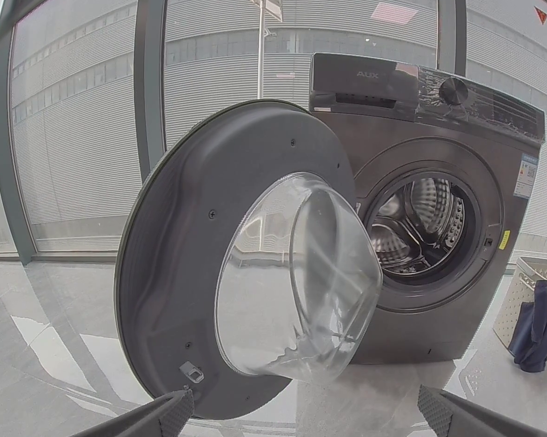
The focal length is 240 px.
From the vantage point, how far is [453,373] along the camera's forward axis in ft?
1.849

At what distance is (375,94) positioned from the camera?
17.15 inches

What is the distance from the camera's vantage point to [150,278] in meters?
0.181

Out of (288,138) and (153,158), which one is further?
(153,158)

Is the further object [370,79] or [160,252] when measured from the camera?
[370,79]

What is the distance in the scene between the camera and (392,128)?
45.6 centimetres

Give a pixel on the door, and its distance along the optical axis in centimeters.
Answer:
(179, 221), 18.9 centimeters

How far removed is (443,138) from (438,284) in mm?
371

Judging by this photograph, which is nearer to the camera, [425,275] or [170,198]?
[170,198]

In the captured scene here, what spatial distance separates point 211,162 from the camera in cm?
19.8

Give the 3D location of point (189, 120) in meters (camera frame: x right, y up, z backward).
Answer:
(-0.440, 0.521, -1.247)

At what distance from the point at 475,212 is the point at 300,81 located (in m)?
0.983

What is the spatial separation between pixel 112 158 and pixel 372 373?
5.467 ft

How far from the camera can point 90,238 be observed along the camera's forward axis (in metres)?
1.490

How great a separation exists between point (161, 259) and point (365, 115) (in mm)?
454

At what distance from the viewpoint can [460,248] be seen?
1.765 feet

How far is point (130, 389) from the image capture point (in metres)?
0.580

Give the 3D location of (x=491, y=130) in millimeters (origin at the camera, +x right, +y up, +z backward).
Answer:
(466, 223, -407)
